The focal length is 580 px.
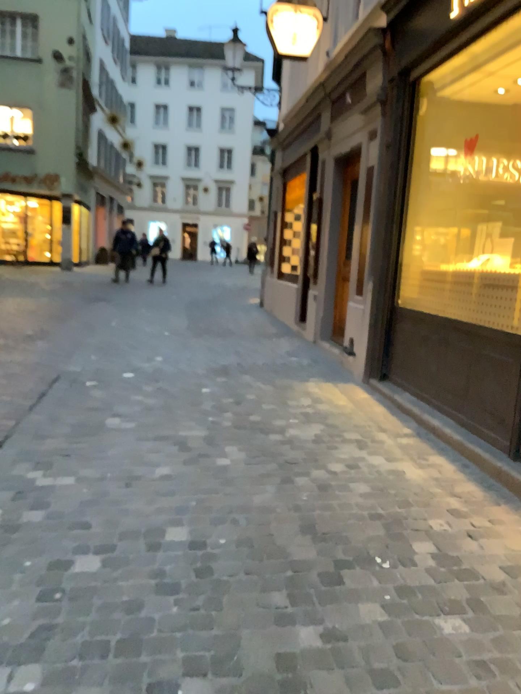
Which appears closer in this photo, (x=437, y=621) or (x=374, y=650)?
(x=374, y=650)

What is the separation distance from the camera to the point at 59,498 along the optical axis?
9.08ft

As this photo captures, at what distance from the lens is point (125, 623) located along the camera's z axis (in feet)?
6.21

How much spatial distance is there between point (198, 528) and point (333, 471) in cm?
96

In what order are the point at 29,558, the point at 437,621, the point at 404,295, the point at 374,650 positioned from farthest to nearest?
the point at 404,295 > the point at 29,558 > the point at 437,621 > the point at 374,650

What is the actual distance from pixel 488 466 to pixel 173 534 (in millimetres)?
1844

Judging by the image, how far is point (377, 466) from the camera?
3295mm

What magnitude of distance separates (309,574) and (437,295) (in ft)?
9.64

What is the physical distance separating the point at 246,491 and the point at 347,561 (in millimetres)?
754

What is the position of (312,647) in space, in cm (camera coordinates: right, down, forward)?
(16, 96, 181)

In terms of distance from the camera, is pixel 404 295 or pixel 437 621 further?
pixel 404 295

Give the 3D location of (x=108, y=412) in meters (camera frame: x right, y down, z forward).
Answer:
(-1.07, 0.52, 4.11)

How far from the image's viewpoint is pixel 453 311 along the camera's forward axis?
421 centimetres

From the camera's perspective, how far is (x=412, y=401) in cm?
453

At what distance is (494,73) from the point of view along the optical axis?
13.6 ft

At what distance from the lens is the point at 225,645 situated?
71.1 inches

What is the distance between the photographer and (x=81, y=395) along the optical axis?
4.47 meters

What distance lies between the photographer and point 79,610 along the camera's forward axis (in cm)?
195

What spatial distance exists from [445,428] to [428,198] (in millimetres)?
1820

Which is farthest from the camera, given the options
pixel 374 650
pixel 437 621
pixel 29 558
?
pixel 29 558

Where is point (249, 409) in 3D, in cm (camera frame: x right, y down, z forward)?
(-7, 52, 431)

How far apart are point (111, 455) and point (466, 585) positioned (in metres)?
2.01
